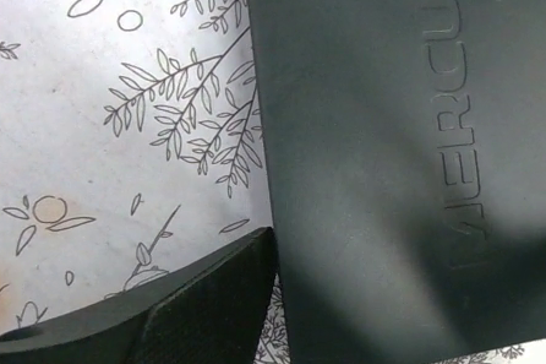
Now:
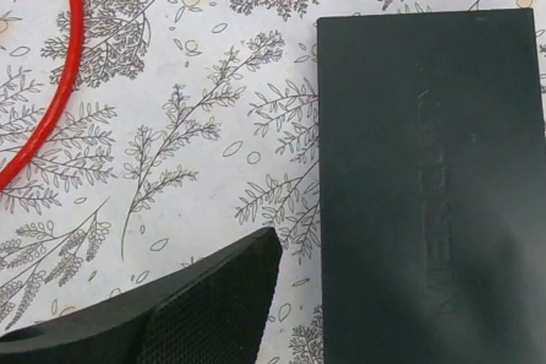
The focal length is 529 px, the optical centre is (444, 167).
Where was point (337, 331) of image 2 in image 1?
[319, 301]
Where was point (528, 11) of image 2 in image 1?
out of view
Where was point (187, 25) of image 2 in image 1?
out of view
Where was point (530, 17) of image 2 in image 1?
out of view
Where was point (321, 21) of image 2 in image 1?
out of view
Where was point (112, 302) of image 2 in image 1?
on the gripper
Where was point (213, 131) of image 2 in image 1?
out of view
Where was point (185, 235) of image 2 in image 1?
[6, 159]
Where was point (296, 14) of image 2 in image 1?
out of view
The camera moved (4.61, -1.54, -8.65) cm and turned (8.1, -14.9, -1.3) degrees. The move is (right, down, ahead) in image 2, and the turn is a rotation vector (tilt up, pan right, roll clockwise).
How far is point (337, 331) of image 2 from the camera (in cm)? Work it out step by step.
Match in image 1: (319, 301)
Lens distortion: small
With the camera's turn undone = (319, 301) rotated by (-8.1, 14.9, 1.3) degrees = (453, 378)
Shift in x = 453 - 337 = 116 px
Pixels from centre = 453 - 444 = 9 px
Depth = (focal length * move right - pixels from centre * move ahead) / shift = (529 * 4.61 - 9 * (-8.65)) / 116 = (2438.69 - (-77.85)) / 116 = 2516.54 / 116 = 21.7 cm
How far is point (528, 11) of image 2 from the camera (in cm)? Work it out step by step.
Match in image 1: out of view, so can't triangulate
Depth ~ 24.2 cm
